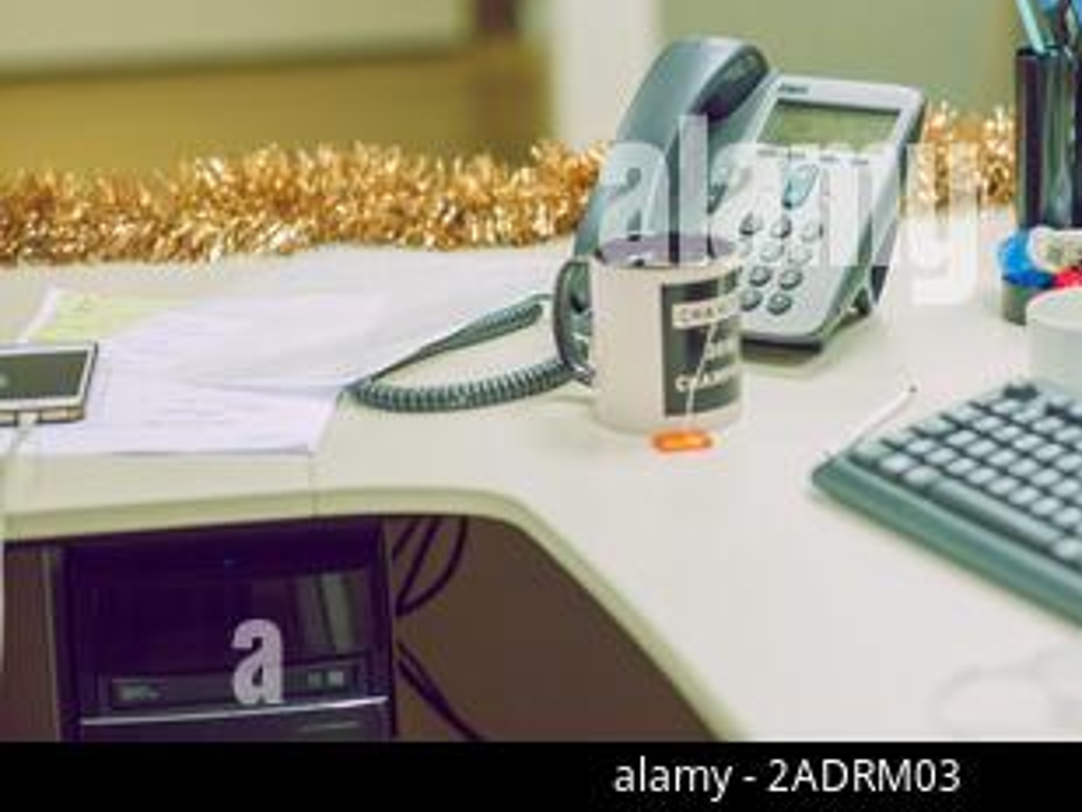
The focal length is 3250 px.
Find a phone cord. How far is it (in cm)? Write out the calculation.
Pixel: (467, 390)
Edge pixels: (355, 400), (558, 358)
Size in the image = sqrt((558 - 355)**2 + (400 - 358)**2) = 207 px
Real size ~ 10.6 cm
Distance from the camera = focal length * real size / size in the image = 3250 * 10.6 / 207 = 166.4 cm
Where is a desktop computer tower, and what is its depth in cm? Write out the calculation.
Pixel: (225, 635)
Edge pixels: (54, 642), (390, 631)
Size in the image = sqrt((390 - 54)**2 + (642 - 631)**2) = 336 px
Real size ~ 17.3 cm
Distance from the camera = focal length * real size / size in the image = 3250 * 17.3 / 336 = 167.3 cm
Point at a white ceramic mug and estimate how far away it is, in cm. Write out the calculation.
Pixel: (656, 330)
Edge pixels: (621, 239), (691, 428)
Size in the image = sqrt((691 - 621)**2 + (428 - 239)**2) = 202 px
Real size ~ 10.0 cm
Distance from the camera = focal length * real size / size in the image = 3250 * 10.0 / 202 = 160.9 cm
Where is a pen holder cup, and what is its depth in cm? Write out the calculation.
Pixel: (1052, 138)
Edge pixels: (1052, 50), (1052, 225)
Size in the image = 225 - 50 = 175 px
Real size ~ 9.7 cm
Distance from the camera = focal length * real size / size in the image = 3250 * 9.7 / 175 = 180.1 cm
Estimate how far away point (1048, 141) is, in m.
1.794
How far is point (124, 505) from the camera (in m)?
1.539
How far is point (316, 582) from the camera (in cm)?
167.6
